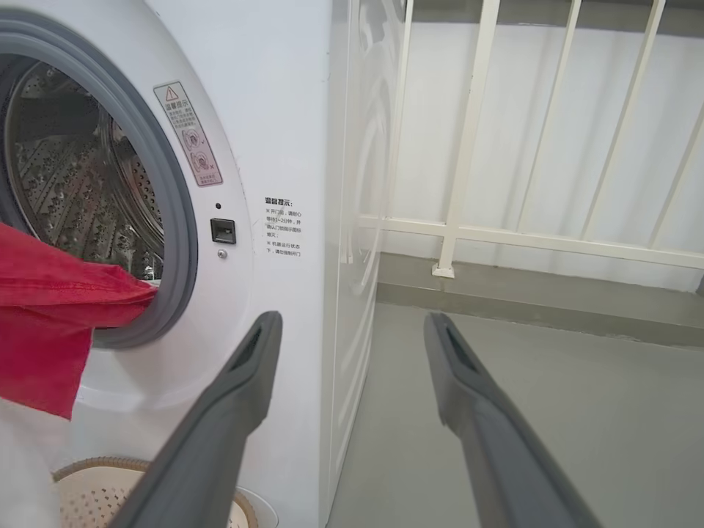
Measured in 3D, the distance from point (179, 263) to the white railing near (532, 240) is 1148 mm.
The range from the camera to the white railing near (532, 240) is 1207 mm.
From the lens, point (270, 63) is about 255 mm away.
In this photo, of point (415, 242) and point (179, 263), the one closer to the camera is point (179, 263).
Measured from the camera, point (583, 73) is 1122 mm away.
In this image, the depth of point (163, 413) is roughly 414 mm.
The distance of point (583, 73) from point (415, 242) is about 713 mm.
